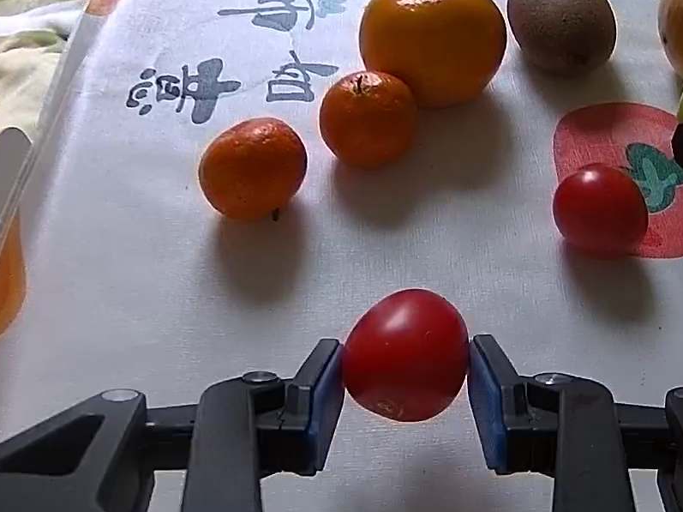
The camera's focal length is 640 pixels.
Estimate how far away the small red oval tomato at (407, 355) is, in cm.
14.3
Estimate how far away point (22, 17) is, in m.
0.699
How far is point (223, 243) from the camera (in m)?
0.218
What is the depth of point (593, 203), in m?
0.201
